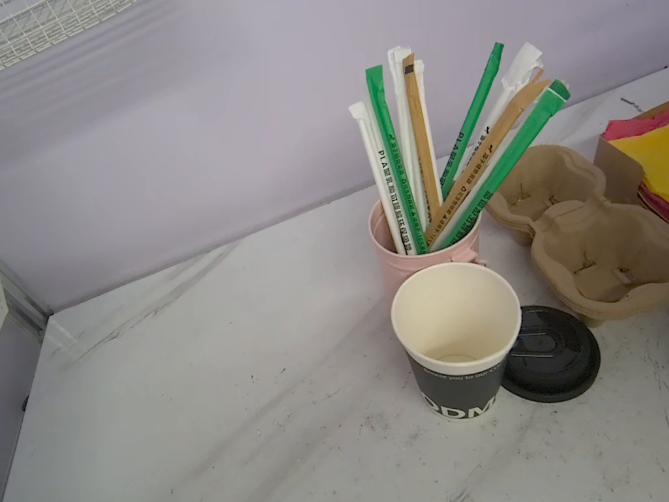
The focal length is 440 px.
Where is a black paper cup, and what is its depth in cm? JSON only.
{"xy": [456, 305], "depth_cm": 35.3}
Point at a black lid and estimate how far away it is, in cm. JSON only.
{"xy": [552, 359], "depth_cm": 36.9}
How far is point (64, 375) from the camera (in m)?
0.568
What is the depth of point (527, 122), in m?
0.311
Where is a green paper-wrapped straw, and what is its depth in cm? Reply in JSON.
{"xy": [456, 161], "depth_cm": 37.5}
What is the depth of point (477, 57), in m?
0.550
